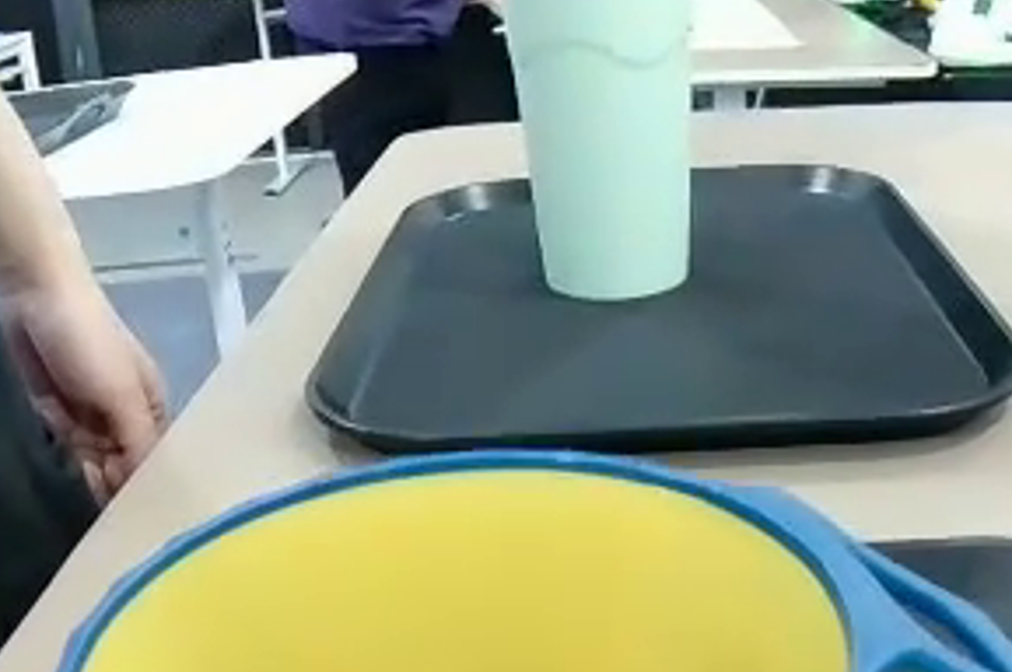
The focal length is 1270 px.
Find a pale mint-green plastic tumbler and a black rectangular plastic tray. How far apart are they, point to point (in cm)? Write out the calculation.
Pale mint-green plastic tumbler: at (597, 1), depth ~ 49.3 cm
Black rectangular plastic tray: at (824, 323), depth ~ 50.1 cm
Difference across the image ~ 15.9 cm
Depth difference = 50.1 - 49.3 = 0.8 cm
Distance = sqrt(difference across the image**2 + depth difference**2) = sqrt(15.9**2 + 0.8**2) = 15.9 cm
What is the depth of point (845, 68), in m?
1.73
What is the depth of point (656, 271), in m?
0.55
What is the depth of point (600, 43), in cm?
50.2
